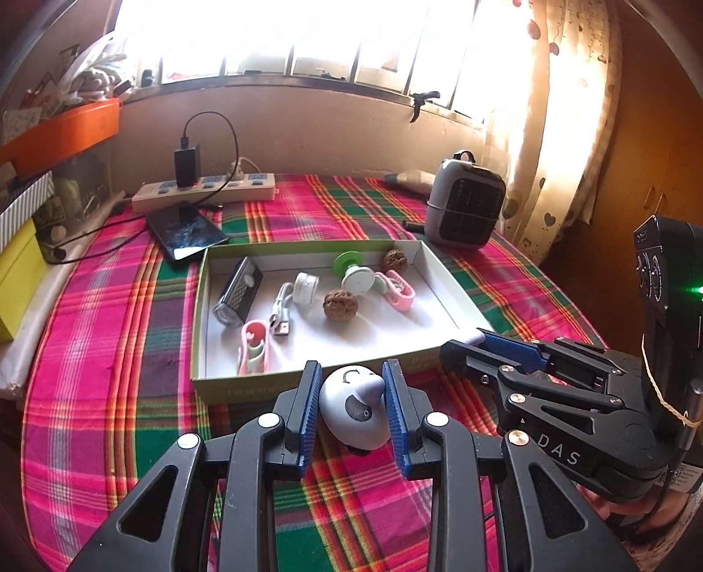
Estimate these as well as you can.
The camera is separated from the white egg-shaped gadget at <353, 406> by 10.2 centimeters.
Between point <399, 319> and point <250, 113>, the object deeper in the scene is point <250, 113>.
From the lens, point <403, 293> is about 24.6 centimeters away.
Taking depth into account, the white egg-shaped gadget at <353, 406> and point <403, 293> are 15.9 centimeters apart.
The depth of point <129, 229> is 26.5 centimeters.
